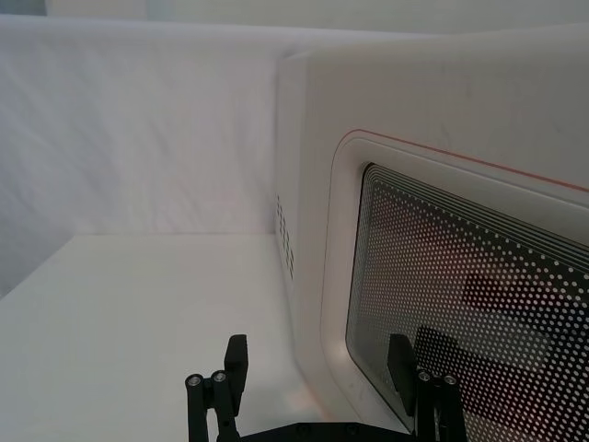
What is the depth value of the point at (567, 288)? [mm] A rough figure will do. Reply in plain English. The point at (567, 288) appears at a camera distance of 106 millimetres.
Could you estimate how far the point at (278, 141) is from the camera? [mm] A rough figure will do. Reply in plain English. From where the picture was taken, the point at (278, 141) is about 494 millimetres away.
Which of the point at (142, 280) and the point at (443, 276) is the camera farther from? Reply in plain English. In terms of distance to the camera, between the point at (142, 280) and the point at (443, 276) the larger belongs to the point at (142, 280).
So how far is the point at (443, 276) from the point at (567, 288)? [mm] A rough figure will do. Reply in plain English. The vector from the point at (443, 276) to the point at (567, 288) has a length of 49 millimetres.
